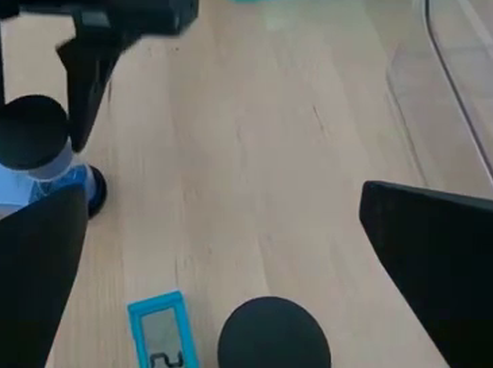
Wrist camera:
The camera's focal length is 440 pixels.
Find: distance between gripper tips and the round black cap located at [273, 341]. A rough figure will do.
11 cm

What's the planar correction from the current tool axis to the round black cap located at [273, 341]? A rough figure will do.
right by 2 cm; down by 9 cm

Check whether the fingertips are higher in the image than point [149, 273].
yes

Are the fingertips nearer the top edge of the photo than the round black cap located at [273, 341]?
yes

